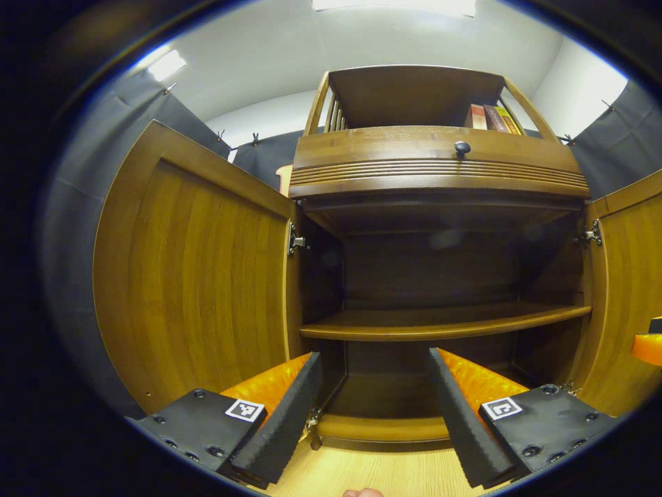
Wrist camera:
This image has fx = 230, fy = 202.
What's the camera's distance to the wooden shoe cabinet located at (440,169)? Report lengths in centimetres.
28.8cm

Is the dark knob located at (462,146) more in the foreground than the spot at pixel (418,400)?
Yes

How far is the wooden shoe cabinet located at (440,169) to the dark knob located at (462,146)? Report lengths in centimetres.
5.9cm

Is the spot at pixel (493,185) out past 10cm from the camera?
Yes

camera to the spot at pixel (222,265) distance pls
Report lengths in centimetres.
22.4cm

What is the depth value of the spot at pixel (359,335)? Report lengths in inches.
11.5in

